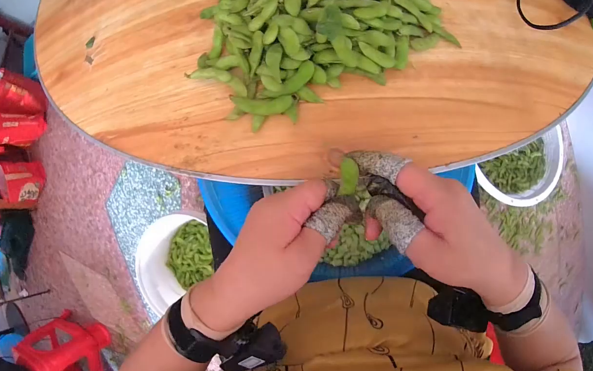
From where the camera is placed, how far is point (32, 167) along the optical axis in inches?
46.03

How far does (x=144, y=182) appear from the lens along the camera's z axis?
113.3 centimetres

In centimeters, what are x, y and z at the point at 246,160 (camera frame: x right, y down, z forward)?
(-4.7, -2.4, 28.1)

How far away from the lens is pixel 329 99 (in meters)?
0.27

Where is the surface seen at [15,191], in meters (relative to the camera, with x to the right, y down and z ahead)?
(-1.460, -0.013, 1.044)

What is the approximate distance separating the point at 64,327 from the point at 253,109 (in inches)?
66.76

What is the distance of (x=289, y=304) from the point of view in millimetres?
354

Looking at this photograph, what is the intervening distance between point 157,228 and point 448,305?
0.73 metres

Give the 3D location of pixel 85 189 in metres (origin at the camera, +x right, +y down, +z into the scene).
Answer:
(-1.003, -0.003, 1.175)

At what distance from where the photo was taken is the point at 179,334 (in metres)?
0.21

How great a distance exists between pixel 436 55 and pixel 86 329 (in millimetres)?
1693

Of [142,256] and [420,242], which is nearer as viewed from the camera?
[420,242]

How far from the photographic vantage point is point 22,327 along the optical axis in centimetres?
126.9

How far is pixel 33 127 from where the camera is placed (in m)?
1.14

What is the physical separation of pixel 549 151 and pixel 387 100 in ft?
2.99

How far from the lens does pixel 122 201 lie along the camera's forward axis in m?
1.14

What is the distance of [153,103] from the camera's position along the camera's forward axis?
0.30 meters

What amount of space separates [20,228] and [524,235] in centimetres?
259.3

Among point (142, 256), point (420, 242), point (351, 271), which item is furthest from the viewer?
point (142, 256)

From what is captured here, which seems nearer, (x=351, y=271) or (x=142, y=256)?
(x=351, y=271)

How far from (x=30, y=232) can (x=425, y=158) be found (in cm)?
193.6

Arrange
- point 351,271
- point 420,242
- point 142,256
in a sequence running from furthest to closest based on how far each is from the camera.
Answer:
1. point 142,256
2. point 351,271
3. point 420,242
